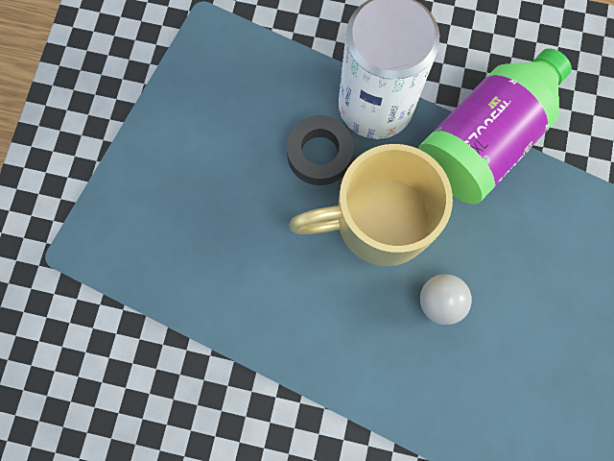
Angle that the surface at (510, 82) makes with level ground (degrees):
23
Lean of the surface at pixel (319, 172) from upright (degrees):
90
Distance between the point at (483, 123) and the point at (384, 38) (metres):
0.11
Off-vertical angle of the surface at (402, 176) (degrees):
4
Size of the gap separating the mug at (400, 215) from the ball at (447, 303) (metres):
0.02
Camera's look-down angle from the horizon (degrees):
77
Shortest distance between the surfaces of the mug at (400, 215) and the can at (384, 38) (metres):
0.03
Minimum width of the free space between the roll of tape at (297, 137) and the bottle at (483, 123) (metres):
0.05
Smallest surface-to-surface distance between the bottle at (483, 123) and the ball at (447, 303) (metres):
0.06
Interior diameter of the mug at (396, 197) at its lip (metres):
0.07
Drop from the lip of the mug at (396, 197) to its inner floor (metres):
0.06
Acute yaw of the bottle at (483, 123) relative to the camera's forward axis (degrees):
44
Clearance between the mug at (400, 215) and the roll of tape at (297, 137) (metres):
0.01
